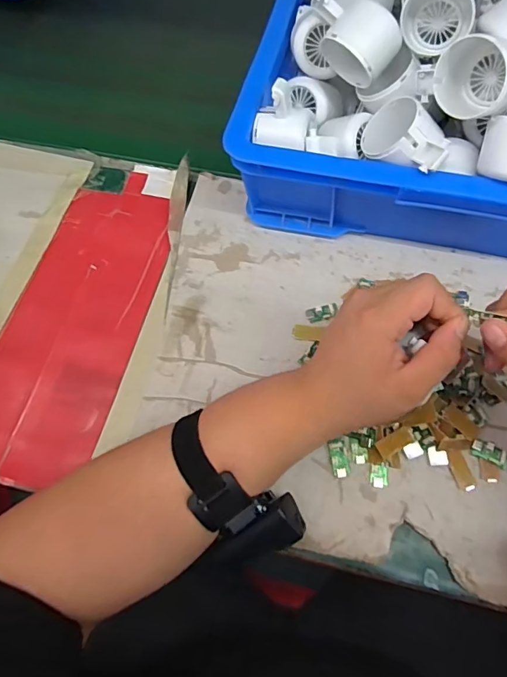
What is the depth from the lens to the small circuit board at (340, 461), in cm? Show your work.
Edge pixels: (336, 439), (344, 478)
Actual size parallel to the image plane ≈ 3.3 cm
Size in pixels = √((344 - 336)² + (478 - 439)²) = 40 px
Focal length ≈ 470 px
Distance from the camera = focal length · actual size / size in pixels = 470 · 3.3 / 40 = 38.8 cm
